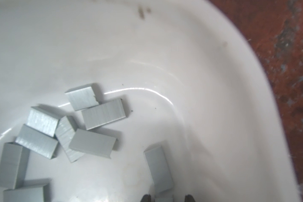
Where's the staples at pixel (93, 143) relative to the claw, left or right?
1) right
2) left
2)
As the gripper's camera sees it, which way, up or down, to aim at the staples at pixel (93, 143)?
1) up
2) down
1)
